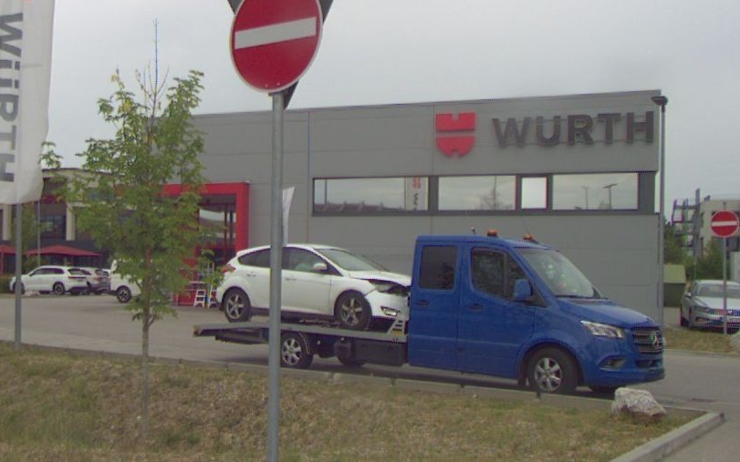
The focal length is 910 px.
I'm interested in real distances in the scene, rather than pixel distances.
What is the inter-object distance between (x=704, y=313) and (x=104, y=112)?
72.5 feet

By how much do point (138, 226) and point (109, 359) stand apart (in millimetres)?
7178

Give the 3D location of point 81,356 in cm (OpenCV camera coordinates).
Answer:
(-559, 239, 1703)

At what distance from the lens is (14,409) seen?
48.4 feet

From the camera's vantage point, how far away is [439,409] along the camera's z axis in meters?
11.3

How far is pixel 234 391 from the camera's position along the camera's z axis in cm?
1376

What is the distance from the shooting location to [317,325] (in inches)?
606

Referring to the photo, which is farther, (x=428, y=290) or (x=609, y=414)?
(x=428, y=290)

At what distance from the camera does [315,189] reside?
3015 cm

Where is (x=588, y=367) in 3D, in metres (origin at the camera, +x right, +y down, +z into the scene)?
(2.82, 1.76, 12.99)

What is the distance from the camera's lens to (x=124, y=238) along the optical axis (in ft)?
35.2

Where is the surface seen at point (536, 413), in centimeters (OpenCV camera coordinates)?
(178, 194, 1063)

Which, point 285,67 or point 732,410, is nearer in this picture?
point 285,67

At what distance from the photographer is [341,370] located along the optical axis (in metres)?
14.6

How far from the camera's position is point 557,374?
13.1 meters

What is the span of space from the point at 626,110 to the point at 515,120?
2.94 metres

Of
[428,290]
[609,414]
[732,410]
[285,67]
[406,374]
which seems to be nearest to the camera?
[285,67]

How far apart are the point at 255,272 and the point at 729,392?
7.58 metres

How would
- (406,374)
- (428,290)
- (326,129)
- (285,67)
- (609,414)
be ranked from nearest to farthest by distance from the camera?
(285,67) < (609,414) < (428,290) < (406,374) < (326,129)

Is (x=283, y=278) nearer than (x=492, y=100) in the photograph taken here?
Yes

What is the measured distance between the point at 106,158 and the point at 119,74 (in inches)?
41.7

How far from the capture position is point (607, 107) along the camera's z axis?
28273 millimetres

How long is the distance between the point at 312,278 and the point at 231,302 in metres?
1.99
